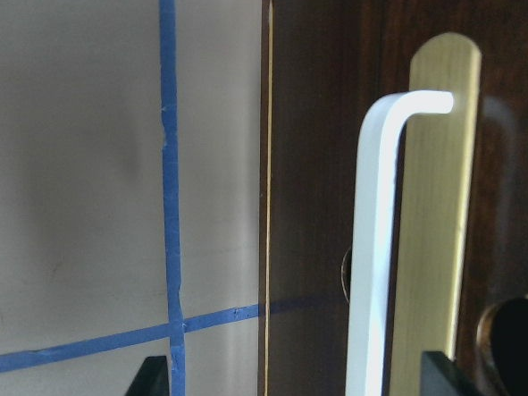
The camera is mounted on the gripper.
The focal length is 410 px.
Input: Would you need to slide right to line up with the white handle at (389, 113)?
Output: yes
